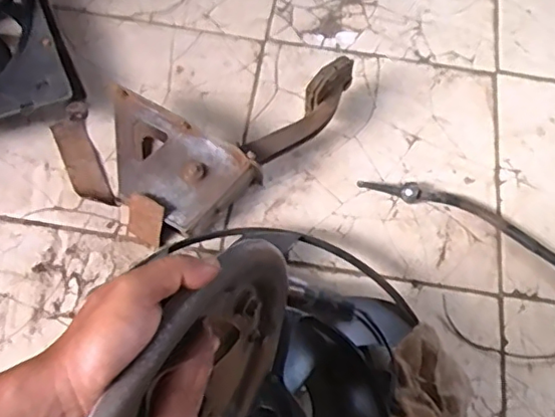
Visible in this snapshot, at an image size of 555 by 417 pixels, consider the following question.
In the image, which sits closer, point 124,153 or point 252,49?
point 124,153

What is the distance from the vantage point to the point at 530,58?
1.00m

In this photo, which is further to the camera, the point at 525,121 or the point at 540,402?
the point at 525,121

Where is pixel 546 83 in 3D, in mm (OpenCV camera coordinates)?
(454, -210, 981)

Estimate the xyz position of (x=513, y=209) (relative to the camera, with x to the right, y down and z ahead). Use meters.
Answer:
(0.357, 0.001, 0.881)

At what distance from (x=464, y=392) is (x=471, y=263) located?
0.21m

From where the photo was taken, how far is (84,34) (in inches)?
38.28

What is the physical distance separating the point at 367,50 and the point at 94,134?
47.5cm

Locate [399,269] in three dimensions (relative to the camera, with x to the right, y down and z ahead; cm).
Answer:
(17.6, 8.7, 83.6)

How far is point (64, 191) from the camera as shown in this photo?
844mm

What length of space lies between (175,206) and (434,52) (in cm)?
52.8

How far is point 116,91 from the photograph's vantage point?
2.749 feet

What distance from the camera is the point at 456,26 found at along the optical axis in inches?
40.38

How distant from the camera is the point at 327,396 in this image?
0.69 m

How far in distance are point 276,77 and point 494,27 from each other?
1.308 feet

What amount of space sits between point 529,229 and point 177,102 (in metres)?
0.57

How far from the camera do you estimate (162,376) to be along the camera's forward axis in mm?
362

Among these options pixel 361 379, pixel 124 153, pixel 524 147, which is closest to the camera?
pixel 361 379

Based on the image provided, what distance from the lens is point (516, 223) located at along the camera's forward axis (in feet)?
2.85

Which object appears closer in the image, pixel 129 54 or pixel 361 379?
pixel 361 379

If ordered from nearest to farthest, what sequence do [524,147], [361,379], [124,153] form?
[361,379] < [124,153] < [524,147]

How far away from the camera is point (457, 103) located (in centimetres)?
95.6

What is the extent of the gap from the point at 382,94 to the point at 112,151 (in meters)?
0.44
